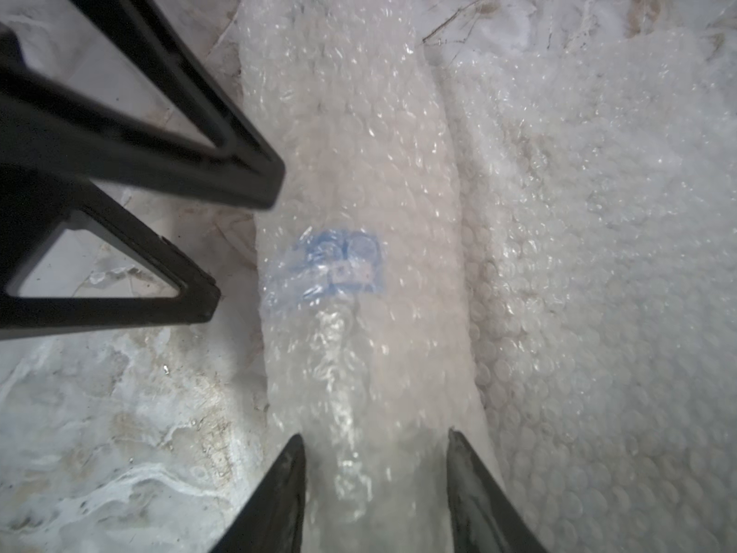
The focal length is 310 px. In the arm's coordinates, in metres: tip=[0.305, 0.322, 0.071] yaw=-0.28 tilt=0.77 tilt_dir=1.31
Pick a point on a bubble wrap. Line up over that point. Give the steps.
Bubble wrap: at (646, 335)
Going straight down, the gripper lands at: (381, 425)
Offset right in the image ≈ 0.133 m
Offset up in the image ≈ 0.040 m
Image right, in the arm's axes = (cos(yaw), sin(yaw)) = (cos(-0.28), sin(-0.28)) = (0.961, -0.276)
Image up, in the arm's axes = (-sin(yaw), cos(yaw)) = (0.276, 0.961)
Move = offset right × image right + offset up × image up = 0.133 × (0.961, -0.276) + 0.040 × (0.276, 0.961) = (0.139, 0.002) m
Goal = tip + move = (0.305, 0.322) + (0.139, 0.002) = (0.444, 0.324) m
Distance to move = √(0.139² + 0.002²) = 0.139 m
Lined up before the move (within 0.02 m)? 0.139 ≥ 0.02, so no
